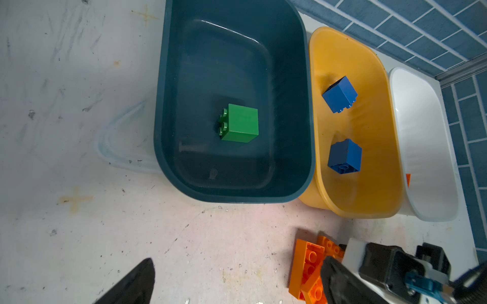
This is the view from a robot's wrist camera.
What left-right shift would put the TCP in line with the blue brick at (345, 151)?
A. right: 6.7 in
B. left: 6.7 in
A
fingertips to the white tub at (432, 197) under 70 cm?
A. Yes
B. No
A
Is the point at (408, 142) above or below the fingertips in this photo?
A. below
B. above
B
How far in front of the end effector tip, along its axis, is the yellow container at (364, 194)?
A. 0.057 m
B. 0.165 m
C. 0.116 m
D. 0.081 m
B
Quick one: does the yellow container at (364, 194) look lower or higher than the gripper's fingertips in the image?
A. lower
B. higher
B
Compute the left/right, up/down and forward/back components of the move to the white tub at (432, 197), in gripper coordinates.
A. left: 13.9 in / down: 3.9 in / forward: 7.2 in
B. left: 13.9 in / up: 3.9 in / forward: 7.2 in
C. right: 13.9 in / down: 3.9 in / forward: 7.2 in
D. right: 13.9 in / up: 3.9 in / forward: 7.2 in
C
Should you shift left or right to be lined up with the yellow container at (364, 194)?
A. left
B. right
B
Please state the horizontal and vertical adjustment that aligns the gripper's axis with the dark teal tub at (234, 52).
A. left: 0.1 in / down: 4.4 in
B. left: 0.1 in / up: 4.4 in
B
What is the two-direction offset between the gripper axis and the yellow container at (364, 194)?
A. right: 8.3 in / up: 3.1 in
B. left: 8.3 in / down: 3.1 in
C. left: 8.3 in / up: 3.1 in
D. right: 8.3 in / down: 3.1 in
D
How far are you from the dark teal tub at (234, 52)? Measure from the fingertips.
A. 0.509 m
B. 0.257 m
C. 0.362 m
B
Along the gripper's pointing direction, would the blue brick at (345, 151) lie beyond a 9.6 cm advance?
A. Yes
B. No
A
